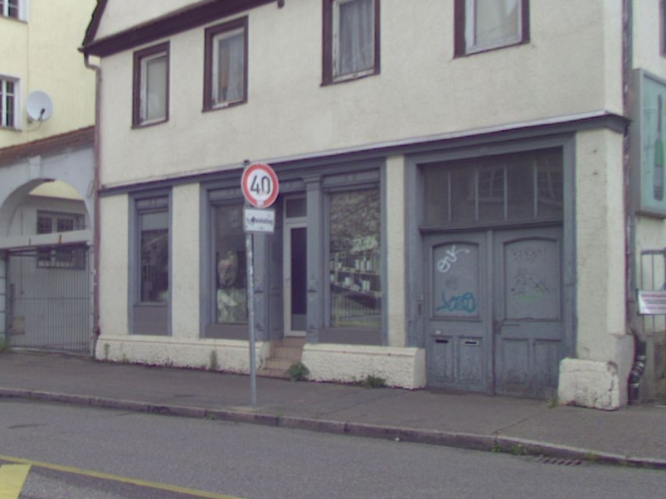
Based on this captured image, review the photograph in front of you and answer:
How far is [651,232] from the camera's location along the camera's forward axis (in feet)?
41.9

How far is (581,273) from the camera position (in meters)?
11.7

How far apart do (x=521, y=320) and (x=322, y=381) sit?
10.5ft

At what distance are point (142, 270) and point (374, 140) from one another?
227 inches

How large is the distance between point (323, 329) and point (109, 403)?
13.2 feet

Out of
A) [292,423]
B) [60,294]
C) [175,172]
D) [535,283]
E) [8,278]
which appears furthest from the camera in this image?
[60,294]

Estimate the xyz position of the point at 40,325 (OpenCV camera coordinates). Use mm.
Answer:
(-7714, 1962, 20979)

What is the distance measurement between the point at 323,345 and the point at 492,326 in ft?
8.88

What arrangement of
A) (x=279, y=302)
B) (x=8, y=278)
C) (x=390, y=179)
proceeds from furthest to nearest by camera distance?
(x=8, y=278) → (x=279, y=302) → (x=390, y=179)

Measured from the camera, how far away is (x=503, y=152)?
1245cm

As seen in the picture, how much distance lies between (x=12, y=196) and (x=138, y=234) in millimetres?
4727

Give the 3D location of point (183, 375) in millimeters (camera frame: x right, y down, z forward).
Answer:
(-2634, 2184, 14515)

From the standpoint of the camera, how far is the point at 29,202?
20.9m

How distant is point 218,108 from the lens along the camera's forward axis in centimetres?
1544

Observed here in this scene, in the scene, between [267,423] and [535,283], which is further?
[535,283]

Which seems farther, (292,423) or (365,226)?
(365,226)

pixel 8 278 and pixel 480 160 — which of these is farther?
pixel 8 278

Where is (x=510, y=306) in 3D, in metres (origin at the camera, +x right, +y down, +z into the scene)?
(2.40, 0.79, 12.47)

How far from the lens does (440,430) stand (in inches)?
376

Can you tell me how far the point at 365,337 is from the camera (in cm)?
1342

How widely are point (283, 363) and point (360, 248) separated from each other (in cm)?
235

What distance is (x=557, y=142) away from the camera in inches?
470

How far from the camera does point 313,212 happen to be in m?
14.1
